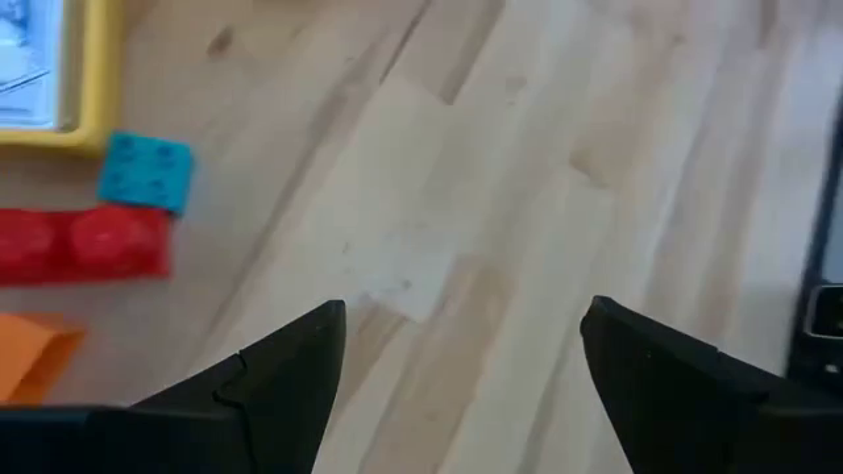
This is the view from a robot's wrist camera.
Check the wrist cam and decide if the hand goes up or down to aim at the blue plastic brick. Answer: up
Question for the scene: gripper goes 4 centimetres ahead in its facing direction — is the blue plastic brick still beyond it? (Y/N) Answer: Y
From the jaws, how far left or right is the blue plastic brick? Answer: left by 13.6 centimetres
